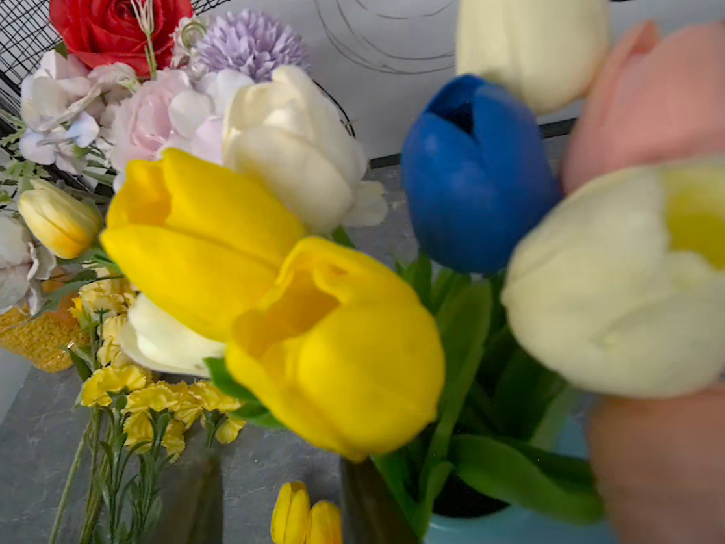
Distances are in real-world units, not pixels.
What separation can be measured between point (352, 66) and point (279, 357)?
49.1 cm

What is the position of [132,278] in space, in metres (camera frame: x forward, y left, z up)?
(0.080, 0.046, -0.001)

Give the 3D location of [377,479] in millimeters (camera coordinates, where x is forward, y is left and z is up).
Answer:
(88, -2, -36)

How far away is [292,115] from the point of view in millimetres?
100

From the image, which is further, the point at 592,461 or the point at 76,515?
the point at 76,515

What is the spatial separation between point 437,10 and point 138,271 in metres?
0.446

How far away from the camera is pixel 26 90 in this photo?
20.8 centimetres

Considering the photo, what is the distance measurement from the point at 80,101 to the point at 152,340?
0.165 metres

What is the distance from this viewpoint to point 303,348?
66mm

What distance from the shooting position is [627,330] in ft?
0.235

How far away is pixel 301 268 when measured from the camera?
0.071 metres

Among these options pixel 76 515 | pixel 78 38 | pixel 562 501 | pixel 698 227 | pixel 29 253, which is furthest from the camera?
pixel 76 515

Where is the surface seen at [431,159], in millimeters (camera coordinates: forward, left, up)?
(96, -14, 23)

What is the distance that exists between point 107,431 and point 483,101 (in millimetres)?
563

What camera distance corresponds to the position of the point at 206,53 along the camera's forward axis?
19.2 centimetres

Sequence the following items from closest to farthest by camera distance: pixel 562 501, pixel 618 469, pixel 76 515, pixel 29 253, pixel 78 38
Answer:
pixel 618 469 < pixel 562 501 < pixel 78 38 < pixel 29 253 < pixel 76 515

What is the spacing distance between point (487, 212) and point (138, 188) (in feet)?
0.231

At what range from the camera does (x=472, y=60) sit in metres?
0.105

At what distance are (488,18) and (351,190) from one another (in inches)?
1.93

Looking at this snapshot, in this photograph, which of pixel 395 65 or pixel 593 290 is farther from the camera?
pixel 395 65

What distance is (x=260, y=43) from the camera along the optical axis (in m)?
0.192

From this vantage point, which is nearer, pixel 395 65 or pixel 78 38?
pixel 78 38

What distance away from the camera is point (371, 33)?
460mm
